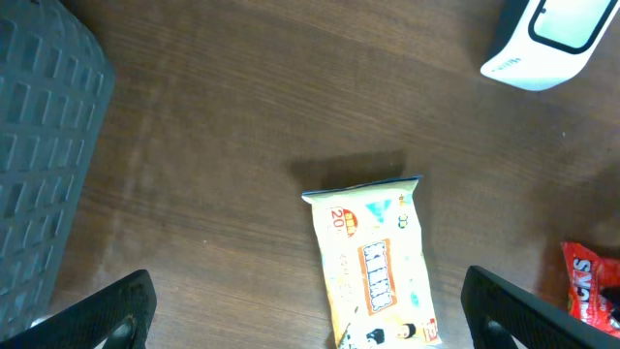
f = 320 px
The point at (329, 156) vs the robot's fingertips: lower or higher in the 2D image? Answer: higher
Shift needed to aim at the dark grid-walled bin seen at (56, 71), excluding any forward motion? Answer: left by 8 inches and up by 2 inches
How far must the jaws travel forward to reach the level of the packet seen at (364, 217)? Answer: about 9 inches
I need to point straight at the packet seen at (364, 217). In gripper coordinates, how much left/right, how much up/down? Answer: right by 2 inches and down by 5 inches
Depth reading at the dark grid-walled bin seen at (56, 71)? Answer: about 9 inches
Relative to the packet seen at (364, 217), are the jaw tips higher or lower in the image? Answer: lower
